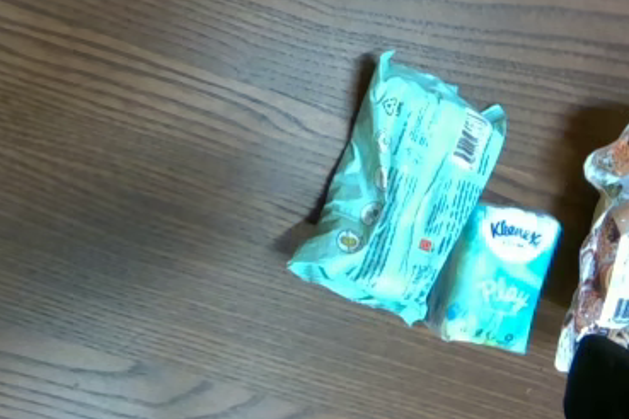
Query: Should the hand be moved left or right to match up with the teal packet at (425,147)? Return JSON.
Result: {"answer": "right"}
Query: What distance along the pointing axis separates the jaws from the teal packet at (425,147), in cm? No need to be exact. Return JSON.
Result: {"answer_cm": 18}
